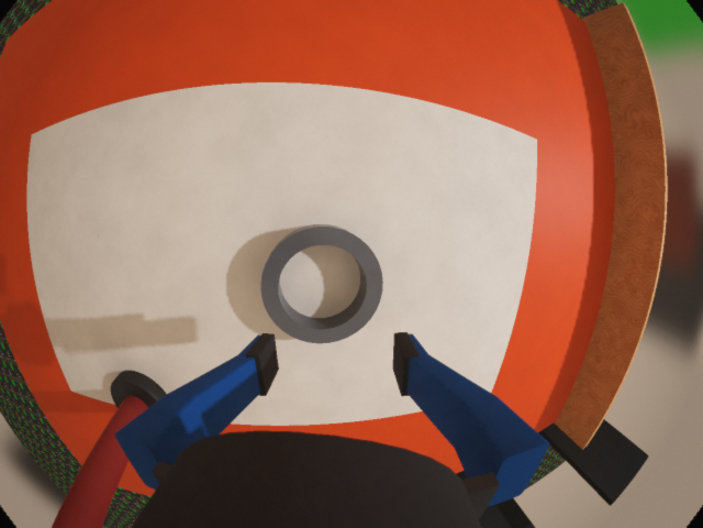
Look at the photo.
Prompt: To center the gripper's aim on pixel (267, 151), which vertical direction in the camera picture?
Response: To point right at pixel (267, 151), the image-frame shift for the gripper is up.

Prompt: What translation, sideways and vertical only, points the jaws at pixel (227, 17) (centimeters)?
Response: The horizontal and vertical correction to target pixel (227, 17) is 11.3 centimeters to the left and 29.8 centimeters up.

Prompt: how much do we shift the wrist sideways to center the fingers on pixel (267, 151)
Answer in centimeters.
Response: The left/right gap between the gripper fingers and pixel (267, 151) measures 6.2 centimeters to the left.

Prompt: Measured only along the gripper's pointing direction, how far away from the fingertips is the roll of tape located at (337, 321) (centimeters)?
Response: The approach-axis offset between the TCP and the roll of tape located at (337, 321) is 8.7 centimeters.

Prompt: Say the move that gets the fingers lined up with pixel (102, 191). Answer in centimeters.
Response: Getting the TCP in line with pixel (102, 191) takes 24.3 centimeters to the left and 12.3 centimeters up.

